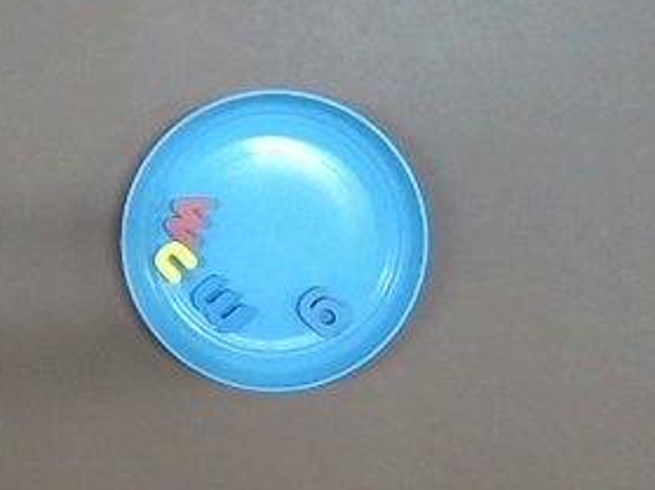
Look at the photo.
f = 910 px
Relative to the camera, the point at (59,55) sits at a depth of 577 millimetres.
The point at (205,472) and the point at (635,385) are 299 millimetres apart.
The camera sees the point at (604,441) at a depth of 651 millimetres.
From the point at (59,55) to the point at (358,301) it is 256 millimetres.
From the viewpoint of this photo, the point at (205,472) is 631 millimetres away.
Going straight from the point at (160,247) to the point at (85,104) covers 107 millimetres.
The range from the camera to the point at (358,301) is 613 millimetres.
